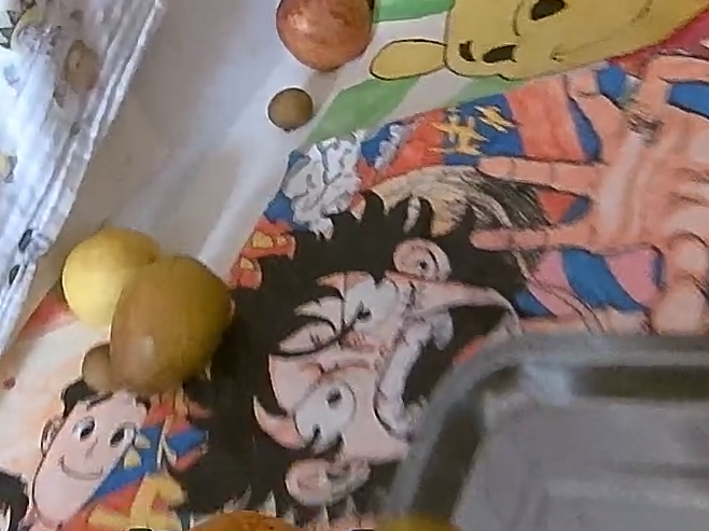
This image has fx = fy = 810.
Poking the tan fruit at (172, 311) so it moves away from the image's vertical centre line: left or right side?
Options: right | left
right
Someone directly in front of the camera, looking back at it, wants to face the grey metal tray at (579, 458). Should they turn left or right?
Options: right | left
left
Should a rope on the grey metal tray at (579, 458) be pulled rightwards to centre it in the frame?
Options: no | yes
no
